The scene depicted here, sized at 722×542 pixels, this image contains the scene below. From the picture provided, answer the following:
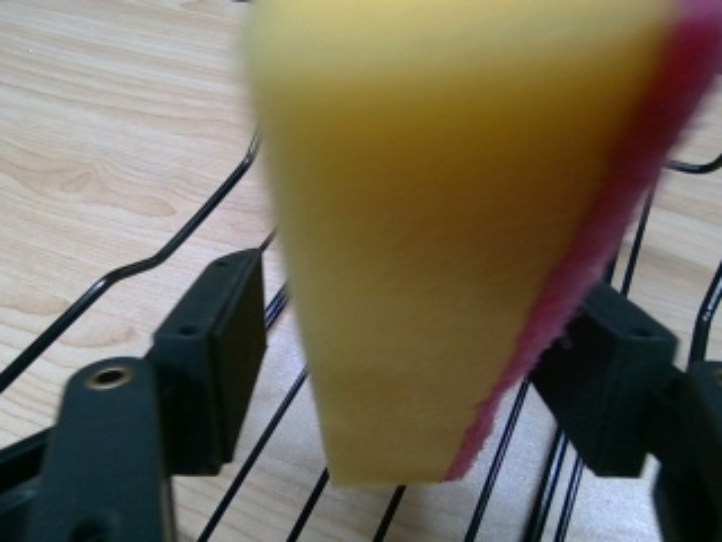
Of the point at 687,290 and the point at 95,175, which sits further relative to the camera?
the point at 95,175

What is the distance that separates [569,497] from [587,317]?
88mm

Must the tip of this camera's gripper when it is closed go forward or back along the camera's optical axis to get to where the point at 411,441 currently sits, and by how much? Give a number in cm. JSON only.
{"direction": "back", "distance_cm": 3.4}

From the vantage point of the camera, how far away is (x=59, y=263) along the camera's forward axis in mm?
205

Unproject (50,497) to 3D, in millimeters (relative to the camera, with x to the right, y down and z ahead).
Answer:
(-30, 22, 47)

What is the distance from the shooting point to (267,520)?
0.143m

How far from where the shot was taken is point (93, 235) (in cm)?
21.3

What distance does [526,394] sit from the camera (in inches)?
6.35

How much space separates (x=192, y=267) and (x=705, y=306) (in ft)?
0.633

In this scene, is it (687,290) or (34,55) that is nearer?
(687,290)

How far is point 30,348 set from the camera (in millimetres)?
175

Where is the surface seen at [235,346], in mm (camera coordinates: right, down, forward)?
(-20, 12, 80)

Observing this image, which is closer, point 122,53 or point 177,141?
point 177,141

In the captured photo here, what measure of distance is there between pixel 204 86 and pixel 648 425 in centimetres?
27.1

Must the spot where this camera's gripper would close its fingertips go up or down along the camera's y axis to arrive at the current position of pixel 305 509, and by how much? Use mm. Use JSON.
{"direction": "down", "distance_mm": 64}

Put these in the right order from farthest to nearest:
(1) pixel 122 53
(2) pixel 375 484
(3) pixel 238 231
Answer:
1. (1) pixel 122 53
2. (3) pixel 238 231
3. (2) pixel 375 484

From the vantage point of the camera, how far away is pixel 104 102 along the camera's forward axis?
27.1 centimetres

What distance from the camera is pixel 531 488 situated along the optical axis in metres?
0.144

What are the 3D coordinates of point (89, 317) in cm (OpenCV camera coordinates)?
(-10.6, 1.8, 18.8)

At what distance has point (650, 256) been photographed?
19.0cm

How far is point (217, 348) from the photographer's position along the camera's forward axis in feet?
0.236

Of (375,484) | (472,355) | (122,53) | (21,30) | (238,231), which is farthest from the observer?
(21,30)

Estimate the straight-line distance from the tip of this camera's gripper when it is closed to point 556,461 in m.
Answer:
0.081

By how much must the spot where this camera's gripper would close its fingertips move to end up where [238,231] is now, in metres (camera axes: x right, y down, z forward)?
(-0.059, -0.023, 0.096)

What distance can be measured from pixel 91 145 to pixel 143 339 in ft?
0.420

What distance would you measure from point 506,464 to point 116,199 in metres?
0.198

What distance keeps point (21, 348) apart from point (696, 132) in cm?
30.3
